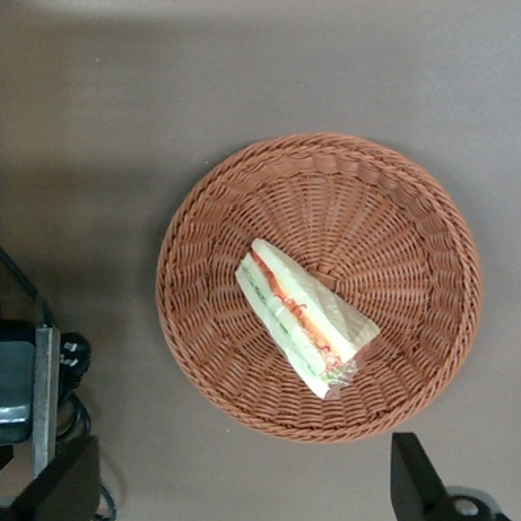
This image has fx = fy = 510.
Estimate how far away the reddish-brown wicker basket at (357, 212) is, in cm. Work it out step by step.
Real span ≈ 28.8 cm
Opposite edges: (157, 287), (479, 287)
Span in the image = 479 - 157 = 322 px
Distance = focal length × real span / span in the image = 510 × 28.8 / 322 = 45.6 cm
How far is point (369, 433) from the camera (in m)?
0.482
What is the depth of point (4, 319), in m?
0.526
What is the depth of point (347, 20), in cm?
46.2
